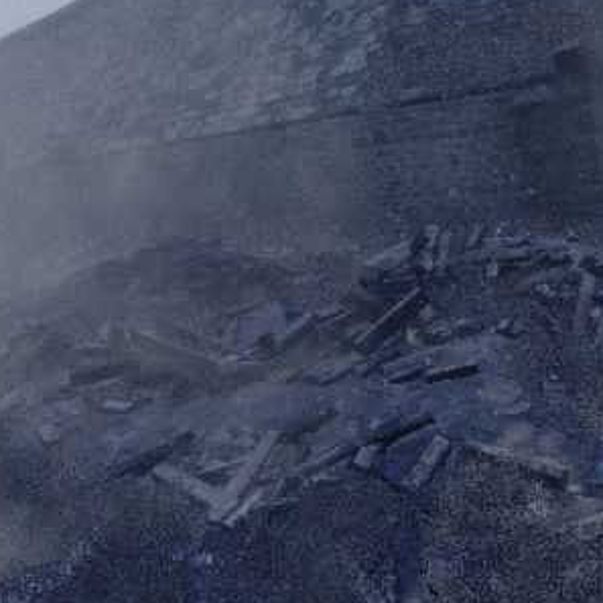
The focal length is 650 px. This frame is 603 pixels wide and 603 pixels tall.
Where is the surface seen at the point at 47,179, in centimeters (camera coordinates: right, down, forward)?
(-959, -465, 2361)

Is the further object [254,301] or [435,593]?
[254,301]

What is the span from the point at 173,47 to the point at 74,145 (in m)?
5.14

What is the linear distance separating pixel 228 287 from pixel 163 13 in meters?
13.9

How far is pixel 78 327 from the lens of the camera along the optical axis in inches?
483

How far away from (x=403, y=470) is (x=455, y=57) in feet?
26.5

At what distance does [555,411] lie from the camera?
24.0ft

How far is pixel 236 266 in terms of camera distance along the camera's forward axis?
1275 cm

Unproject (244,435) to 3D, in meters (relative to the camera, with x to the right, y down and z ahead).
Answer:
(-0.74, 1.63, 8.57)

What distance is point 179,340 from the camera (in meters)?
11.3

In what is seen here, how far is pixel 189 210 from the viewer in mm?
18905

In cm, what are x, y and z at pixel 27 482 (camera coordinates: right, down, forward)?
(-356, 227, 867)

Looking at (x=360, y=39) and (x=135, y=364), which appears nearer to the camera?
(x=135, y=364)

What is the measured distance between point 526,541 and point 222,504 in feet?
9.99

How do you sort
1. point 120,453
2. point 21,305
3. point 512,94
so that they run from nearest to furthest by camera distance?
1. point 120,453
2. point 512,94
3. point 21,305

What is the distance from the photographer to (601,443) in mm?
6681

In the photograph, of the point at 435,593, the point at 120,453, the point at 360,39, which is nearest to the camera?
the point at 435,593

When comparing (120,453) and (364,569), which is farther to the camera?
(120,453)

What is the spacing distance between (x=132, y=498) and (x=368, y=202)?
8.99 metres

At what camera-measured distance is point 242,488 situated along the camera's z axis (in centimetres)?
738

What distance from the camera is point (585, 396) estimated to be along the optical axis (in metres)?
7.29

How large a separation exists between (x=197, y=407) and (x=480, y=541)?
4.70m

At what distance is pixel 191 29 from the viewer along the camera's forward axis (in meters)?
19.4
